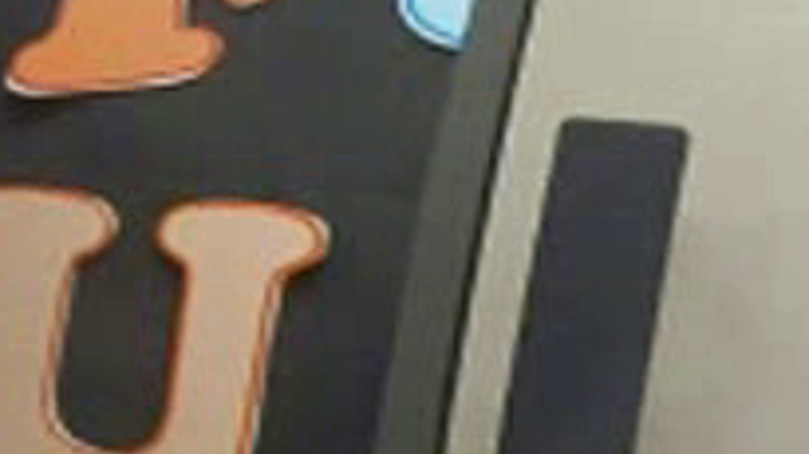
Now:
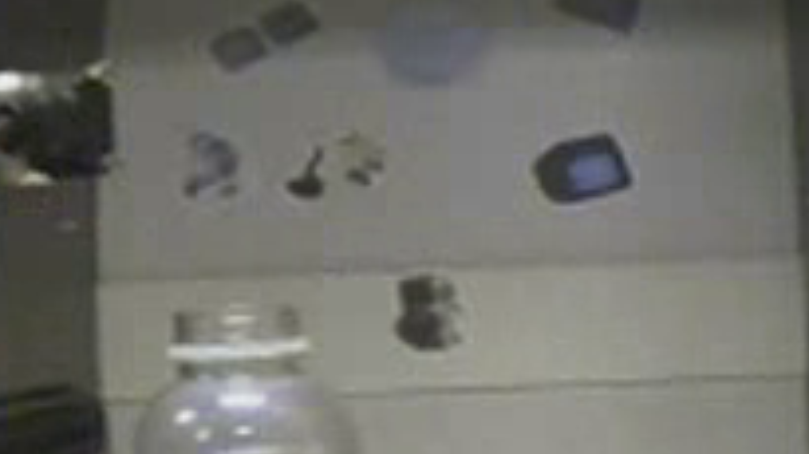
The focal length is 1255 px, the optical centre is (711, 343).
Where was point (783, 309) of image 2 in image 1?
out of view
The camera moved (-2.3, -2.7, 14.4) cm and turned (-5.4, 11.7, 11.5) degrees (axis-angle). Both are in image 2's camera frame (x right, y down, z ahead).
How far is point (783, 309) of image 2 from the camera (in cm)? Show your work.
Match in image 1: out of view, so can't triangulate
Depth by eye ~ 68.9 cm
